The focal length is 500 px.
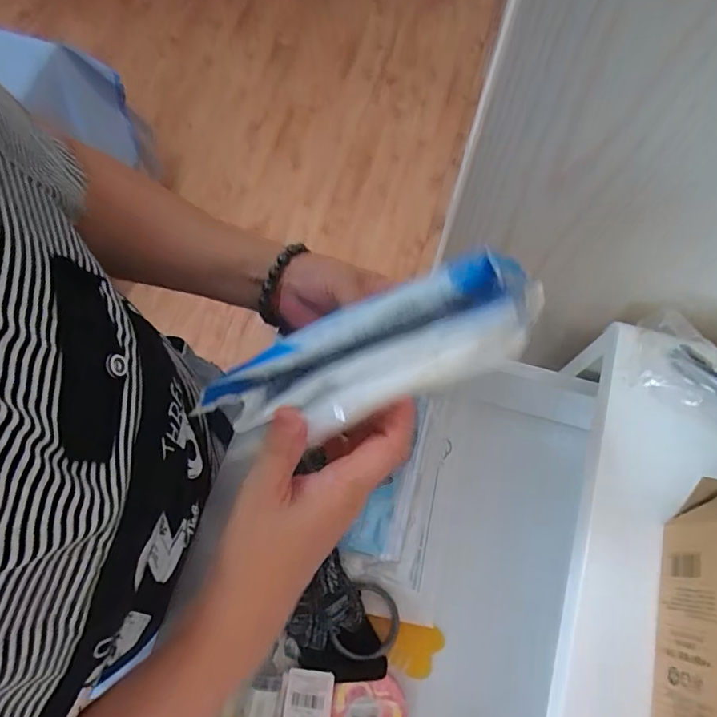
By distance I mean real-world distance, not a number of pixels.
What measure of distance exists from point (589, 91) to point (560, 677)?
1.398 ft

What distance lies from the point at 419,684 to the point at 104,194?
542 millimetres

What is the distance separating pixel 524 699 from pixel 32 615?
45.5 cm

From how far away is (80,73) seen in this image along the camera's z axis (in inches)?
54.81

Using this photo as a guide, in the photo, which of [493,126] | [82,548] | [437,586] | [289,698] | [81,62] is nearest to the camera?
[82,548]

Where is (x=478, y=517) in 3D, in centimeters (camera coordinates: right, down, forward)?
(13.0, 17.4, 52.6)

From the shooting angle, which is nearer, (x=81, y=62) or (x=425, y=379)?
(x=425, y=379)

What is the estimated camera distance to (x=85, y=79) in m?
1.401

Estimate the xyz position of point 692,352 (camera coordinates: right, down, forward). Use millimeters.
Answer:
(263, -4, 389)

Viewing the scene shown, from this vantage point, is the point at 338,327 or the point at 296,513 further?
the point at 338,327

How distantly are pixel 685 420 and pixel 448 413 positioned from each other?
224 mm

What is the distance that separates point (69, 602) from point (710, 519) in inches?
14.97

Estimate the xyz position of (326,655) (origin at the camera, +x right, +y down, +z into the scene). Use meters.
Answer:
(-0.031, 0.285, 0.457)

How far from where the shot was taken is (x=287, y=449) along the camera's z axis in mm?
251

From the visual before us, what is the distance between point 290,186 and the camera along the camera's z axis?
75.02 inches

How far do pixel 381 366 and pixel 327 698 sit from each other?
1.213 ft

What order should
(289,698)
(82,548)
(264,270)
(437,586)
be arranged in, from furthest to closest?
(437,586) > (289,698) > (264,270) > (82,548)

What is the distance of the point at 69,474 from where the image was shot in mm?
239

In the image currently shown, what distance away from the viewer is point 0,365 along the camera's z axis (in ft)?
0.719

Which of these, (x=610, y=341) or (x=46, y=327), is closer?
(x=46, y=327)

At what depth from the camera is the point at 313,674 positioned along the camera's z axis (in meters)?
0.457

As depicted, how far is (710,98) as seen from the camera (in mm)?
278

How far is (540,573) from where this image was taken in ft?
1.626
